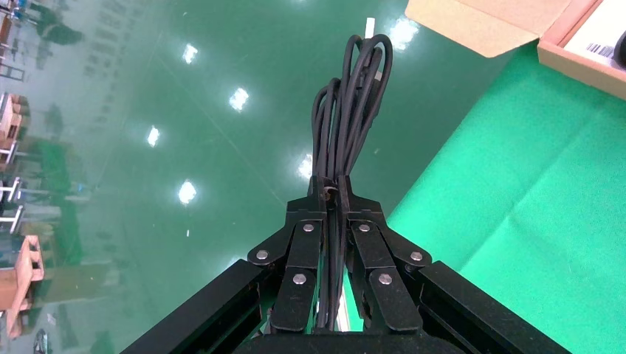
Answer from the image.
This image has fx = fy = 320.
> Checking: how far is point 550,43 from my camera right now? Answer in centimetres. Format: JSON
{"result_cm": 35.0}
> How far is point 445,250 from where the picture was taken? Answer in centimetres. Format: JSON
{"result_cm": 42.2}
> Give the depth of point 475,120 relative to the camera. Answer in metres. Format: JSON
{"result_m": 0.414}
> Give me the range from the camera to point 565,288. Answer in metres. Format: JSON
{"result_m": 0.347}
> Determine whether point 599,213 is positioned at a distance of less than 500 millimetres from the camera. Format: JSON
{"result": true}
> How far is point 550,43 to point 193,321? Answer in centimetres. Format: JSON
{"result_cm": 43.8}
